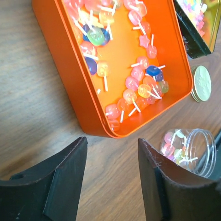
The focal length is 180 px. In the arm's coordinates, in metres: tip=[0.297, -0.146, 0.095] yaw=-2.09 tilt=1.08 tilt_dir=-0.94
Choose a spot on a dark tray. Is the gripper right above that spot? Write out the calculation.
Dark tray: pixel (193, 44)
Where the gripper would land: (71, 137)
Error right in the picture ≈ 0.220 m
Error up in the picture ≈ 0.171 m
Picture right, in the arm's axes = (cos(yaw), sin(yaw)) = (cos(-2.09), sin(-2.09)) = (-0.496, -0.868)
Picture up, in the arm's axes = (-sin(yaw), cos(yaw)) = (0.868, -0.496)
Move = error right * picture right + error up * picture up = 0.220 * (-0.496, -0.868) + 0.171 * (0.868, -0.496) = (0.039, -0.276) m
Target = tip + move = (0.297, -0.146) + (0.039, -0.276) = (0.336, -0.422) m
Distance to move = sqrt(0.039^2 + (-0.276)^2) = 0.279 m
Lined up (within 0.02 m)? 0.279 >= 0.02, so no
